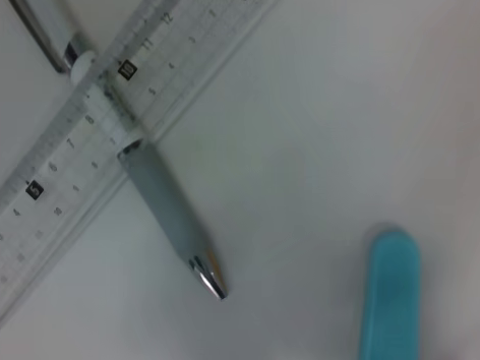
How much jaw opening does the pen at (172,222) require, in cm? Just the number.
1.1

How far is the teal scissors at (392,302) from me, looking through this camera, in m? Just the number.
0.176

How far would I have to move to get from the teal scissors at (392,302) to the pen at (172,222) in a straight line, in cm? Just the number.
6.8

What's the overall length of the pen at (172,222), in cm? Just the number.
5.6

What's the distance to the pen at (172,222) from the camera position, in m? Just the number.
0.192

